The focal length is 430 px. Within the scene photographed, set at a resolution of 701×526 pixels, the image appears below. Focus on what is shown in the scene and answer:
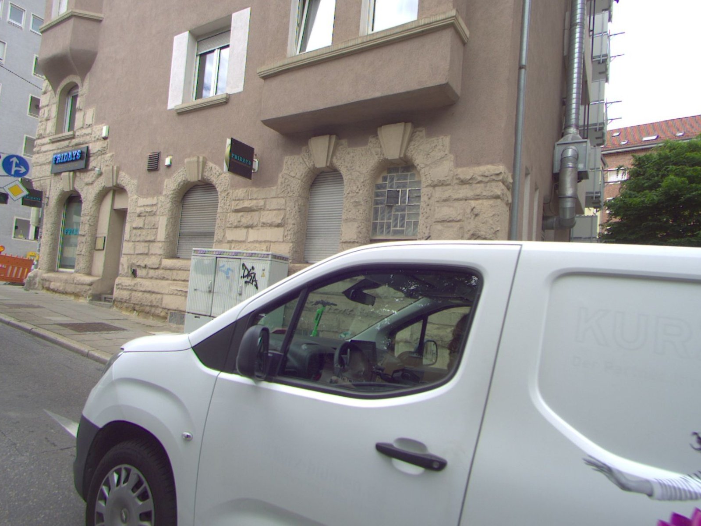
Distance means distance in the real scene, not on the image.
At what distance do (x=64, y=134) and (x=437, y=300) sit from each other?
14911 millimetres

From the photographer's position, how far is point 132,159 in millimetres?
11097

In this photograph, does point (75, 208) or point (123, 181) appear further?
point (75, 208)

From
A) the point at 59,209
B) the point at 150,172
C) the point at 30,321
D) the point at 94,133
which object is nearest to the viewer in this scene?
the point at 30,321

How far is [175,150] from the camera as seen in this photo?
1025 cm

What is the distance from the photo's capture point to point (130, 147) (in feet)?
36.9

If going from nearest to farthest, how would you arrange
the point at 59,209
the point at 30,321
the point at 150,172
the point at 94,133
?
the point at 30,321
the point at 150,172
the point at 94,133
the point at 59,209

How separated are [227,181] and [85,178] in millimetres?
5828

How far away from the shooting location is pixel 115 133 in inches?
462

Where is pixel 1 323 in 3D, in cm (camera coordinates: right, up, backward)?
(-655, -110, -809)

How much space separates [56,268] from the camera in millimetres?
13090

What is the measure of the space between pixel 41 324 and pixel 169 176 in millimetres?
4090

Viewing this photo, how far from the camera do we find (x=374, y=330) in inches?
128

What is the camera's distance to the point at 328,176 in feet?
26.7

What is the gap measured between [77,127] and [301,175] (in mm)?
8780

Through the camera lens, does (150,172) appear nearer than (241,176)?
No

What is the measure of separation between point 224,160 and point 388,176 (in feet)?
13.1

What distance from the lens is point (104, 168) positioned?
11.6 metres

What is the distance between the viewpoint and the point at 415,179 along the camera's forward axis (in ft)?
23.4

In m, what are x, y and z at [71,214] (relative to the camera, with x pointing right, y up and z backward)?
(-8.59, 1.43, -13.32)

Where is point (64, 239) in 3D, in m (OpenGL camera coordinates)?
(-8.74, 0.67, -13.20)

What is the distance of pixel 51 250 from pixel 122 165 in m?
4.01

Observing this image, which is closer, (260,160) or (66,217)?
(260,160)
